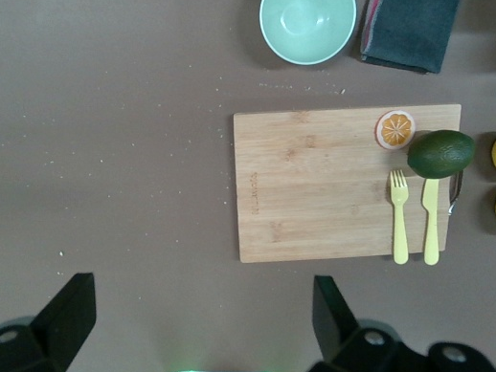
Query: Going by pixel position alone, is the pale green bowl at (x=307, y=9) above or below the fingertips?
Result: Above.
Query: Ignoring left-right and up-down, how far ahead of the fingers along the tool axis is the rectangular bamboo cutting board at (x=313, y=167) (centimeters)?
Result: 38.6 centimeters.
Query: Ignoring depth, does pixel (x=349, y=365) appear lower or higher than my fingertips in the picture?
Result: Lower.
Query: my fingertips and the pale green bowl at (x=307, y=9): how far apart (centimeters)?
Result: 42.7 centimeters.
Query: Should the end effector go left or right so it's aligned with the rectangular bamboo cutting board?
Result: Right.
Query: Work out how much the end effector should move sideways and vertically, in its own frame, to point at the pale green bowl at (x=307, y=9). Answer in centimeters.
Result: 11.5 centimeters to the right and 20.8 centimeters up.
